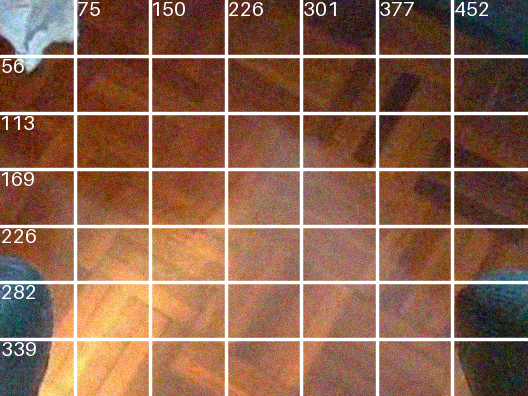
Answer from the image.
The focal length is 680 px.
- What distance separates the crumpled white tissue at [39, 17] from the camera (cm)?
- 76.4cm
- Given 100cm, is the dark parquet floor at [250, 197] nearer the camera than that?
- yes
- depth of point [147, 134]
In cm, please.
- 75.3cm
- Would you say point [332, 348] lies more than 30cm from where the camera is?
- yes
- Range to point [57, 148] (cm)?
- 74.4cm
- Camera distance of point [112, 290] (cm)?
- 69.2cm
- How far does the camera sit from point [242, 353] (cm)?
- 67.3cm
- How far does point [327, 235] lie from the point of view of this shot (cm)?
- 71.8cm
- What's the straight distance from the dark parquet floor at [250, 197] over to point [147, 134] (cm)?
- 13.8cm
